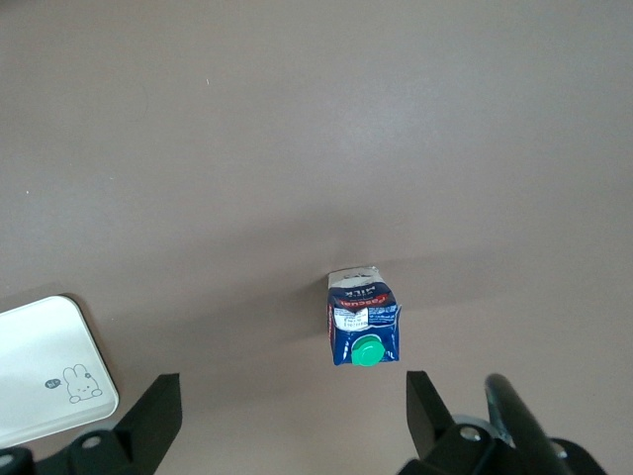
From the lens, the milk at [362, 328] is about thirty-eight centimetres away.
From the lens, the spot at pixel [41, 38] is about fifty-four centimetres away.
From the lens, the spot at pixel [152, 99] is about fifty-five centimetres away.
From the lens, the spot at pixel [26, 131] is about fifty-six centimetres away.
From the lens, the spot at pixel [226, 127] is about fifty-five centimetres away.
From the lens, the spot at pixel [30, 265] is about sixty centimetres away.
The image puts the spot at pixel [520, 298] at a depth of fifty-eight centimetres.
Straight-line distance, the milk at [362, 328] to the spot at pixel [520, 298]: thirty-three centimetres.
